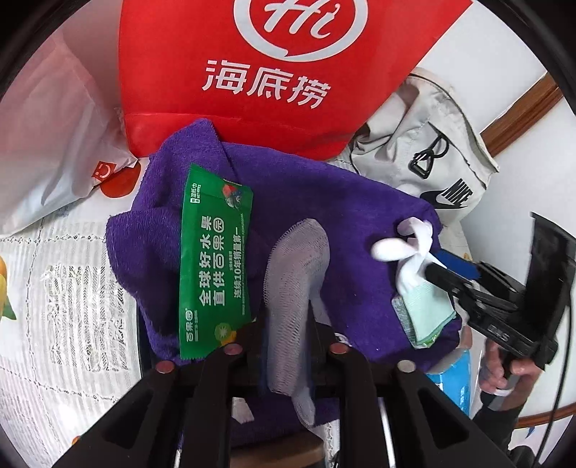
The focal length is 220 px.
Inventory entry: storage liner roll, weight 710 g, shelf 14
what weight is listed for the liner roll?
710 g

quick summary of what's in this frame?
A black gripper reaches over a purple cloth-lined container holding some packets, with a red bag behind it and a second gripper at the right.

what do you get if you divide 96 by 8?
96 divided by 8 is 12.

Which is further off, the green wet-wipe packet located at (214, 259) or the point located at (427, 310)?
The point located at (427, 310) is farther.

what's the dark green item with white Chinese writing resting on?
It's resting on the purple cloth.

